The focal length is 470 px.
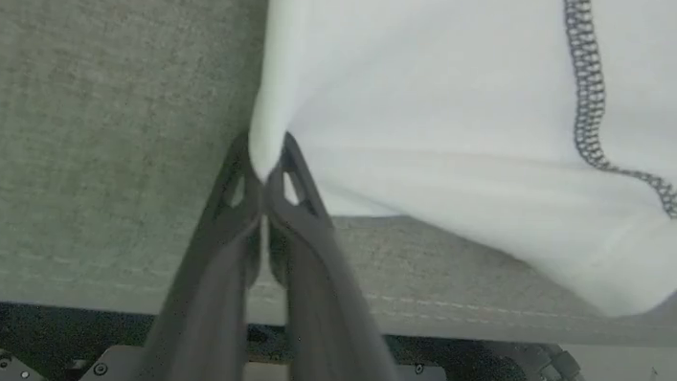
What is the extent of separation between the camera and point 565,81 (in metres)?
0.13

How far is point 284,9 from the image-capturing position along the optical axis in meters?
0.09

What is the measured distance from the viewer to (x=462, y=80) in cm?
12.1

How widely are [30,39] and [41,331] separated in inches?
11.10

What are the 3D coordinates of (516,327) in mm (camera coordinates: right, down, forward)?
(62, 48, 192)

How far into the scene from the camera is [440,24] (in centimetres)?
11.2

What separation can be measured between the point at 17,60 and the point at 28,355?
0.29m

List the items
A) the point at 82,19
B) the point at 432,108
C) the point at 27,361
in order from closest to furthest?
the point at 82,19 < the point at 432,108 < the point at 27,361

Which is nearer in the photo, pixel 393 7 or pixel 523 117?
pixel 393 7

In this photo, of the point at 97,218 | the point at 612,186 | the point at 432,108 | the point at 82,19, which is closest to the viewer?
the point at 82,19

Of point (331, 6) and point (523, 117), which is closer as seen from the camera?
point (331, 6)

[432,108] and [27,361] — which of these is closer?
[432,108]

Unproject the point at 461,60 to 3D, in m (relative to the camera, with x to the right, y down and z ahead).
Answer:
(0.029, -0.032, 0.118)

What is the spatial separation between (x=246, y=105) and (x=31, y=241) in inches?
2.13

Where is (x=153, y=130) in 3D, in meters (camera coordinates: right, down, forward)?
(-0.037, -0.012, 0.090)

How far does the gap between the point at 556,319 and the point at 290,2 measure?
0.17m

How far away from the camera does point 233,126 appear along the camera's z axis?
97mm

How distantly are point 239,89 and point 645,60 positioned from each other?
11.7cm

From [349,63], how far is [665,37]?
0.10 m

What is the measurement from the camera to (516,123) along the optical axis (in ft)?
0.44

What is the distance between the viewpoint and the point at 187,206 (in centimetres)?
10.2

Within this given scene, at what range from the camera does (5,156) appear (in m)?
0.08

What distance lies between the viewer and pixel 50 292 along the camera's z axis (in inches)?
3.95
